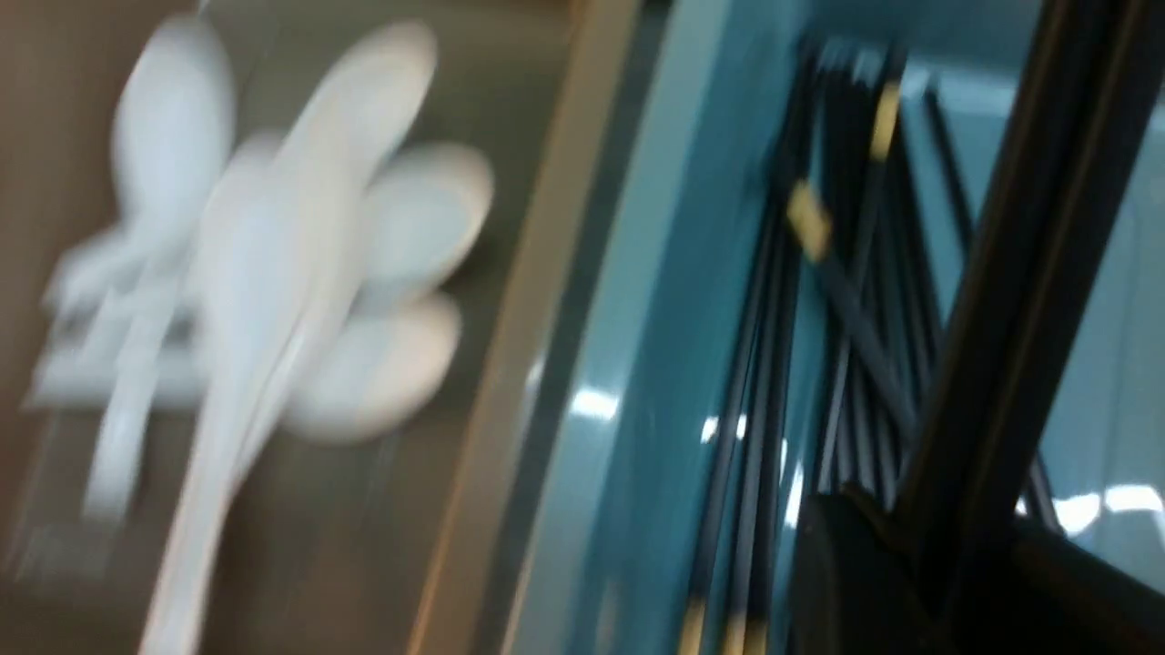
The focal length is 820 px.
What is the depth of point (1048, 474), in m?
0.26
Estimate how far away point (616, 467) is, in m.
0.20
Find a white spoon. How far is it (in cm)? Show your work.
Pixel: (378, 376)
Edges: (338, 339), (422, 405)
Apparent size = sqrt((422 - 338)**2 + (405 - 339)**2) = 107 px
True size ~ 3.5 cm
Distance = focal length * true size / apparent size = 820 * 3.5 / 107 = 26.8 cm
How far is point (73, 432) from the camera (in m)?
0.30
